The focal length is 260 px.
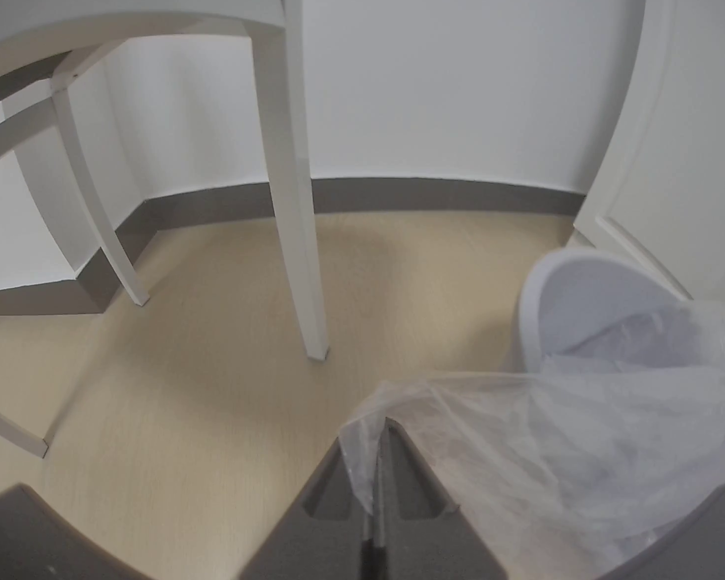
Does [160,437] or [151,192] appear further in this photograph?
[151,192]

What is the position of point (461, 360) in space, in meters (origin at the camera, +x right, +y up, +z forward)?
(0.147, -0.105, 0.356)

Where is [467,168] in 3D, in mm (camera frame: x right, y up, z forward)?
(269, 315, 593)

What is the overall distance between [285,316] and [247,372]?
0.108 metres

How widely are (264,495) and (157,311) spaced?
1.202 feet

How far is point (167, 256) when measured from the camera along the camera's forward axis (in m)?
0.501

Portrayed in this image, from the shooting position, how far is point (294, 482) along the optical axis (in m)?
0.237

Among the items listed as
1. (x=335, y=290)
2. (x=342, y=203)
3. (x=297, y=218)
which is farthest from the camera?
(x=342, y=203)

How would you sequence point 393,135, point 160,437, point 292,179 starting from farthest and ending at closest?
point 393,135
point 160,437
point 292,179

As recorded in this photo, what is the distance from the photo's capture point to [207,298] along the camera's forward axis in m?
0.423

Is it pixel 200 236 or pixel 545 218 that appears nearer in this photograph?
pixel 200 236

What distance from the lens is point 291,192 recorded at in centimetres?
18.7

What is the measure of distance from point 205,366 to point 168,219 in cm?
46.2

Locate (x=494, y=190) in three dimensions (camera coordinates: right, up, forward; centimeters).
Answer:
(37.1, 28.1, 63.9)

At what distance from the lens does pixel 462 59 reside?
1.319 ft

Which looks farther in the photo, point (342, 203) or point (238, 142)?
point (342, 203)

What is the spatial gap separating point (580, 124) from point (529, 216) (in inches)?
12.82

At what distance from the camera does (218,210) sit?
57.2 cm

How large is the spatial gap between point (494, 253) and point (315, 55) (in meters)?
0.568

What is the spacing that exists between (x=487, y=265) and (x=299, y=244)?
0.438 meters

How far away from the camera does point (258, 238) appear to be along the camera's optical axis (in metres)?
0.551

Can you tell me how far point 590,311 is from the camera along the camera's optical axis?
17.6 cm

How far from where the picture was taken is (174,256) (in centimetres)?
50.2
